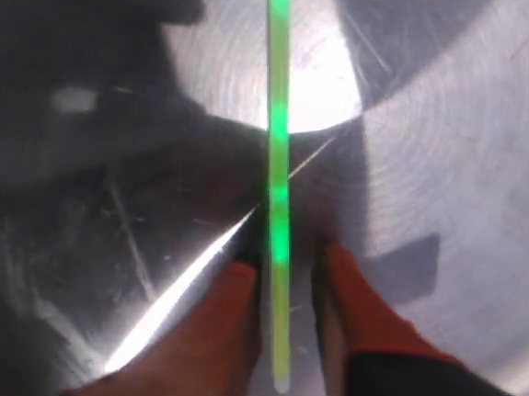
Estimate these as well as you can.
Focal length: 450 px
Compute the distance along the gripper's forward axis from the finger tips to the plate at pixel (460, 144). Reply in plain English.
1.2 centimeters from the fingertips.
Left/right offset of the plate at pixel (460, 144) with respect to the end effector? Reply in plain English.
It's 4.5 centimeters right.
Up or down in the image to point at the plate at pixel (460, 144)? Reply in plain English.
The answer is up.
